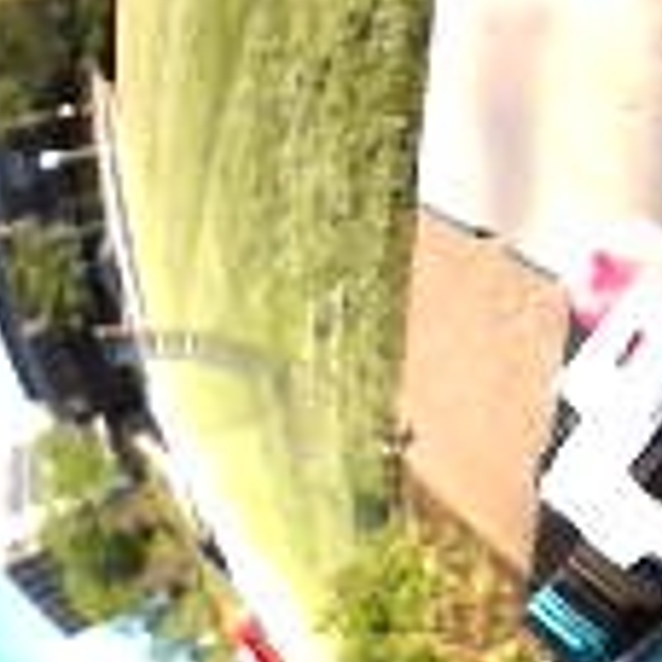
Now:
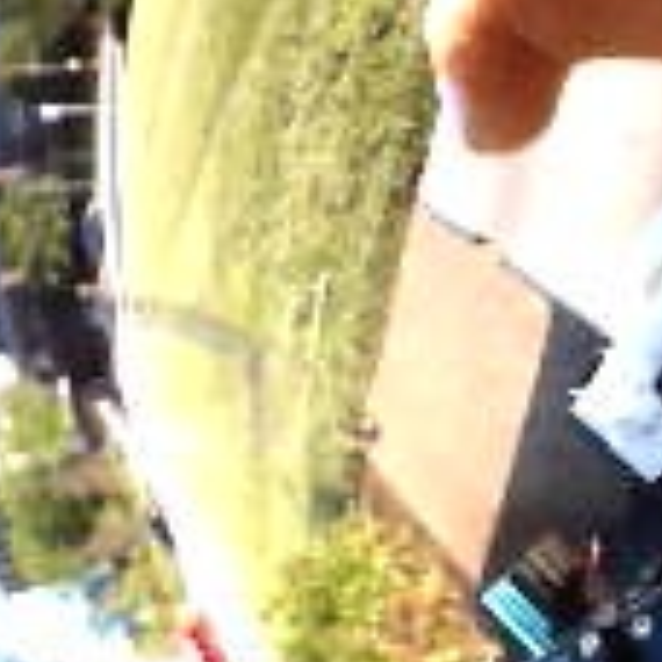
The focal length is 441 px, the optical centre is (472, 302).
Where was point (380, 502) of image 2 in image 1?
[422, 503]
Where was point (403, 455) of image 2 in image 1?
[439, 456]
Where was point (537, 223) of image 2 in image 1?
[542, 214]
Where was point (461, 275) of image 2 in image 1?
[474, 270]
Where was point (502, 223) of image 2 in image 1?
[507, 216]
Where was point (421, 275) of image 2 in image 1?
[434, 274]
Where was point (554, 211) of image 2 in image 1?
[556, 197]
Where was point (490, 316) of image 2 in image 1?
[508, 310]
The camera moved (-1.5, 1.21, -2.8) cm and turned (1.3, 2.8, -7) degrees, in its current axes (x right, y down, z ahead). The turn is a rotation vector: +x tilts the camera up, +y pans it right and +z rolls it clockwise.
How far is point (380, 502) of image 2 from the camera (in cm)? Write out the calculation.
Same point in image 1: (422, 503)
Lens distortion: too large to triangulate
Depth by eye ≈ 211.6 cm
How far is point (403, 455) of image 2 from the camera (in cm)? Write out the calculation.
Same point in image 1: (439, 456)
Lens distortion: small
Without the rotation = (439, 456) rotated by (-1.3, -2.8, 7) degrees = (397, 462)
Disparity in y = 462 − 455 = 7 px, too small to triangulate
Depth by eye ≈ 186.3 cm
